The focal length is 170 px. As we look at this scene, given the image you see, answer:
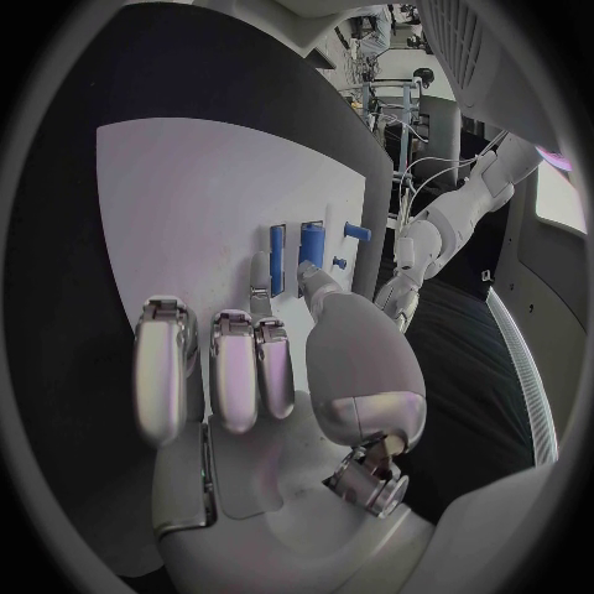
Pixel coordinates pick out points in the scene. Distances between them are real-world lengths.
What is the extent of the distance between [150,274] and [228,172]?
0.263 ft

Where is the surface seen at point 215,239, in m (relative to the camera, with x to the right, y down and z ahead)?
(-0.058, -0.035, 0.115)

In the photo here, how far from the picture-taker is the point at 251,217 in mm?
134

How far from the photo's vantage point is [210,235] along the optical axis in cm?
11.1

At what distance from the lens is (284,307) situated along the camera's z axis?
20.2 centimetres

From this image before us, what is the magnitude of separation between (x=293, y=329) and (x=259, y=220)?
0.131 m

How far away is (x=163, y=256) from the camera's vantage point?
8.8 centimetres

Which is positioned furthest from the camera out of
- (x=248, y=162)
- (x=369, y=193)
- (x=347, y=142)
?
(x=369, y=193)

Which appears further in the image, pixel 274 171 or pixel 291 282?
pixel 291 282

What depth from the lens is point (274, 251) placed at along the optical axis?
5.97 inches

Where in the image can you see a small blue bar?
[277,260]

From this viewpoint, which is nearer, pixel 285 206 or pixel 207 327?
pixel 207 327

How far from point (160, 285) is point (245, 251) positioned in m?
0.073

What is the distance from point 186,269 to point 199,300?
0.023 m

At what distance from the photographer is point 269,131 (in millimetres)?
122

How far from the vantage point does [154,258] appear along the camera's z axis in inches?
3.24

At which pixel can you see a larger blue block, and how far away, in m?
(309, 239), 0.163 m

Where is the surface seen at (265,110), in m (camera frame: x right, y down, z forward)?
(-0.024, -0.133, 0.112)

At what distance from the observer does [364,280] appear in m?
0.487
